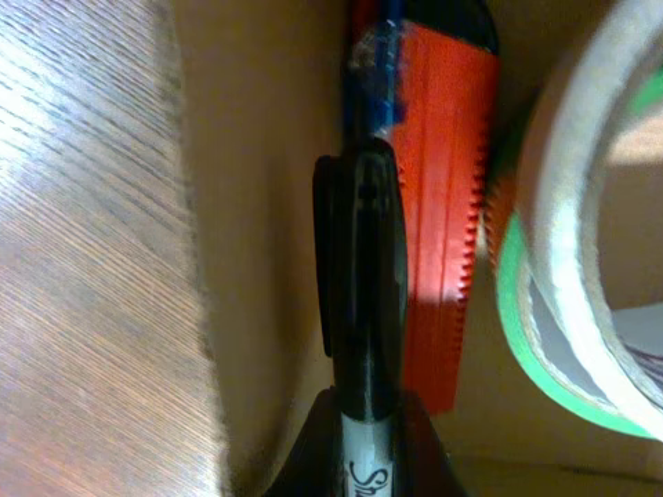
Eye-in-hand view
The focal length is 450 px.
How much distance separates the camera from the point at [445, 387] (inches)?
5.8
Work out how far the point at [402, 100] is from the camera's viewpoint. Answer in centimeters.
11.3
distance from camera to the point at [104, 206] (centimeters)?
17.1
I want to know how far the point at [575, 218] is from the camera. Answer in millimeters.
65
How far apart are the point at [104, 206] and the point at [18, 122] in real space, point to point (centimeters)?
3.9
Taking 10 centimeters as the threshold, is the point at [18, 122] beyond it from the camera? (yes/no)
Yes
